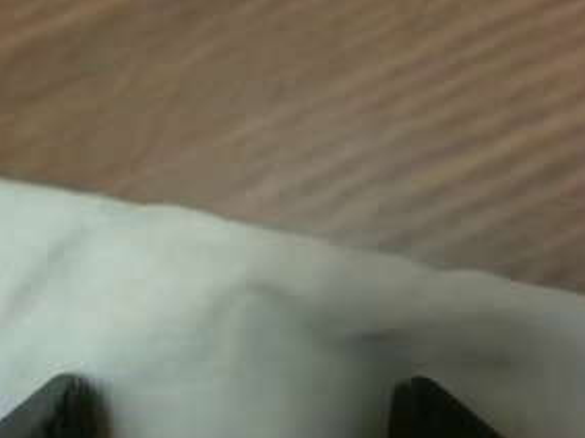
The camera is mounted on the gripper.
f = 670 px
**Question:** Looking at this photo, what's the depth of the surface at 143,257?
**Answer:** Looks like 4.3 in.

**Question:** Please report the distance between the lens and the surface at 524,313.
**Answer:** I'd estimate 4.1 in.

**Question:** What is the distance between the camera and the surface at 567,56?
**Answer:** I'd estimate 4.7 in.

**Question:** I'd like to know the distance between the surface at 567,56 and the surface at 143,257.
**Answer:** 3.2 in or so.

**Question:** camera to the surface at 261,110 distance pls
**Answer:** The surface at 261,110 sits about 4.8 in away.

